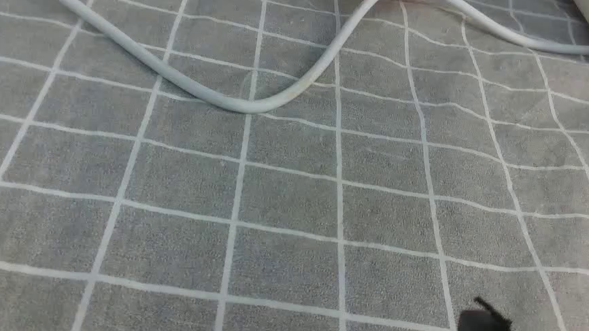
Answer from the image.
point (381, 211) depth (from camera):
28.5 cm
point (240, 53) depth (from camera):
34.9 cm
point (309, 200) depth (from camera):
27.8 cm
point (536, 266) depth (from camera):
28.6 cm
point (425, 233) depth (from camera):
28.2 cm
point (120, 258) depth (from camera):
22.8 cm
